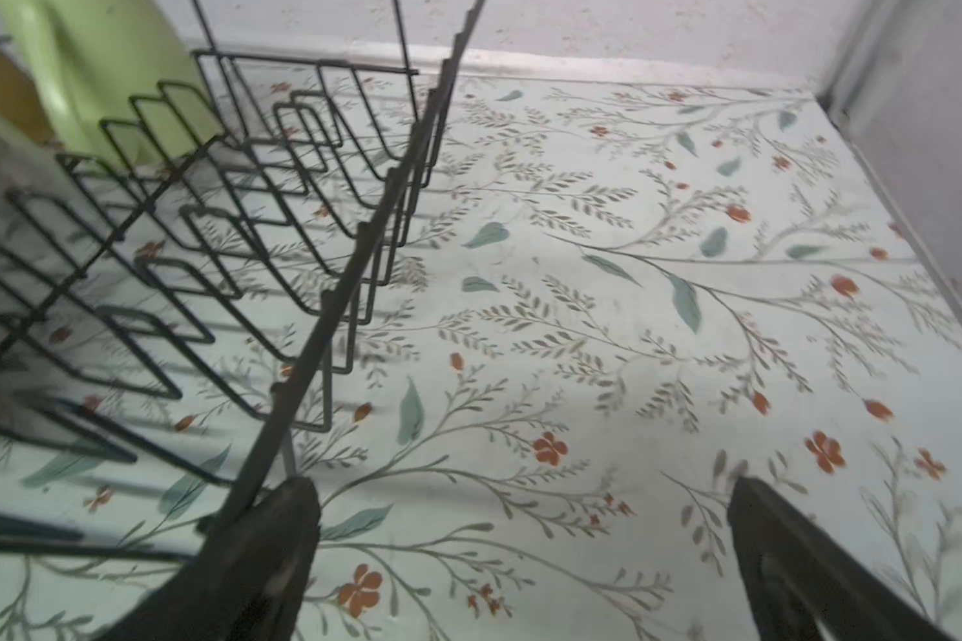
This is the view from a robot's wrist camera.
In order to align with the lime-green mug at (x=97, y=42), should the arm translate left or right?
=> left
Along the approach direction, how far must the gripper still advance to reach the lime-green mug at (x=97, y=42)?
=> about 17.8 cm
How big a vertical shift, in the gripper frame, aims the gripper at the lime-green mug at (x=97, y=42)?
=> up by 8.2 cm
